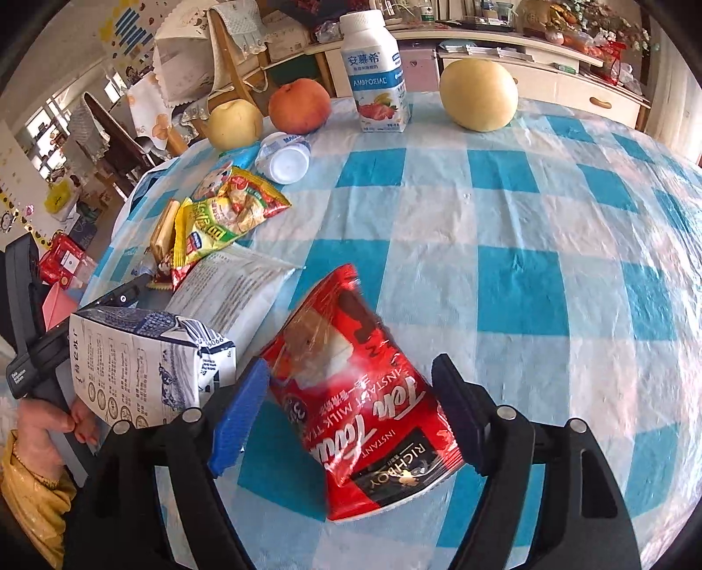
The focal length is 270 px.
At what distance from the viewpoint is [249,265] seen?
186 mm

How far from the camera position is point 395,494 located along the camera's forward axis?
3.26 inches

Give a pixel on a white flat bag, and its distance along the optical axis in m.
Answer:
(228,293), 0.173 m

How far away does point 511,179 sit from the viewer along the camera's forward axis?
0.166 metres

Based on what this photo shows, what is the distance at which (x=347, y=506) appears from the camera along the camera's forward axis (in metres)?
0.083

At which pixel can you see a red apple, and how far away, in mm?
[298,105], 252 mm

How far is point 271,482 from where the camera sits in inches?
4.35

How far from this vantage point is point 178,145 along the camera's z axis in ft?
3.592

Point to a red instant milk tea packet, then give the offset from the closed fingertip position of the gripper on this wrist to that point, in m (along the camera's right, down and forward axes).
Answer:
[364, 394], offset (0.003, 0.004, -0.030)

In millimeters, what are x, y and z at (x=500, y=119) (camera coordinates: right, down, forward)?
(137, -158, 186)

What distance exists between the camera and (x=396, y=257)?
157mm

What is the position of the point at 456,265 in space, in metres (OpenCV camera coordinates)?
(0.058, -0.014, 0.144)

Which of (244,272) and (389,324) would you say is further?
(244,272)

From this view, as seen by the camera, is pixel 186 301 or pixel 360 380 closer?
pixel 360 380

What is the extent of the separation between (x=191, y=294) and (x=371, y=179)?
165 millimetres

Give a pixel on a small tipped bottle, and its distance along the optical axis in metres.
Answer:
(285, 158), 0.220 metres

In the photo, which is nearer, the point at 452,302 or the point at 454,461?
the point at 454,461

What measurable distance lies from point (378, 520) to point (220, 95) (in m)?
1.618

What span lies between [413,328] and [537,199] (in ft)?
0.436

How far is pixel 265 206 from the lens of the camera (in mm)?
208

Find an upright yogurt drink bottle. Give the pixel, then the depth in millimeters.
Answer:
(377, 74), 186 millimeters

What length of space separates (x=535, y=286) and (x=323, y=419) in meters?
0.127

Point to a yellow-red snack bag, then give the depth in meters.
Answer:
(232, 210), 0.208 meters
